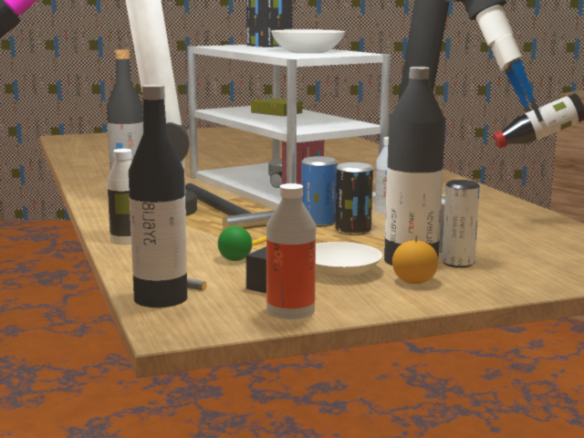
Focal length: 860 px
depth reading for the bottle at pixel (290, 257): 1.12 metres
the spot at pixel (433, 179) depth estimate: 1.33 metres
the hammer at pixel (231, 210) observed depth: 1.64 metres
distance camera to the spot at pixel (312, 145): 1.72 metres
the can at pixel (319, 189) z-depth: 1.57 metres
